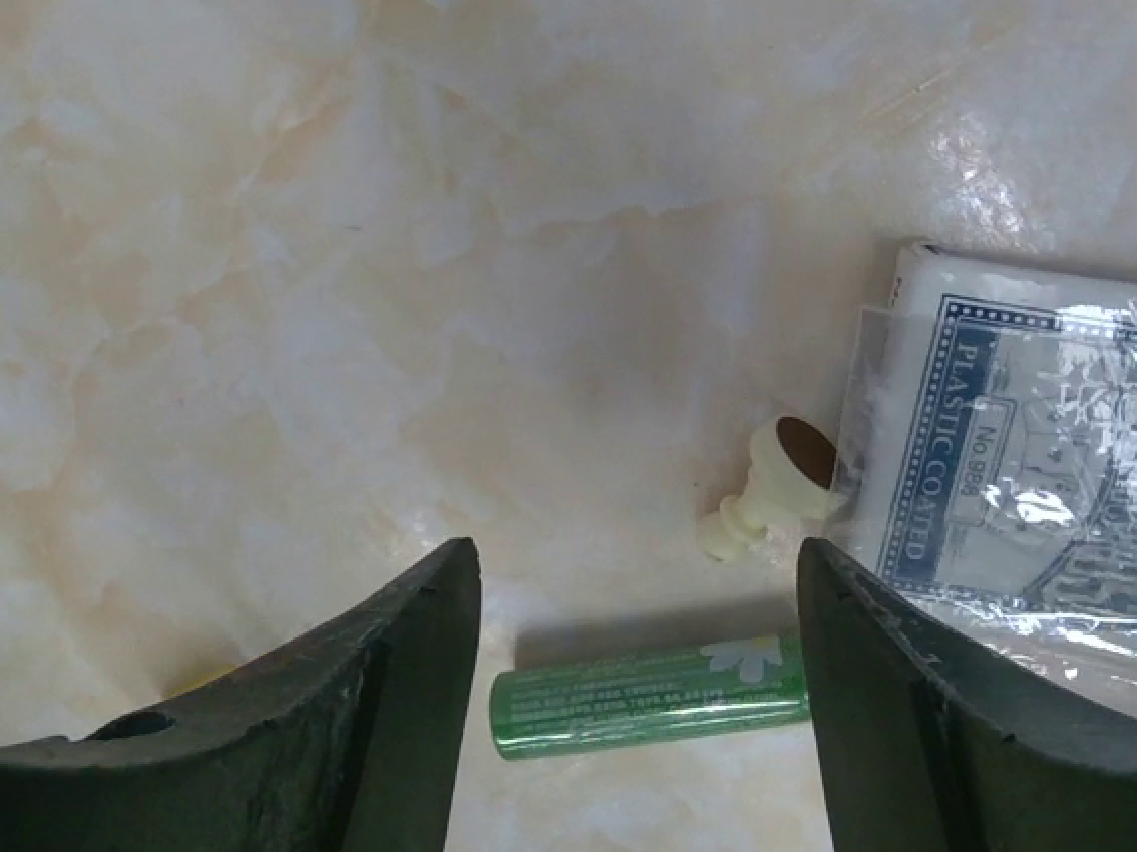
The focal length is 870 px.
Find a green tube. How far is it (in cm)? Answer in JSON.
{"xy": [688, 692], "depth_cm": 17.4}
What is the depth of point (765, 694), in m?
0.172
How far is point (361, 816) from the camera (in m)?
0.087
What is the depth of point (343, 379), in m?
0.178
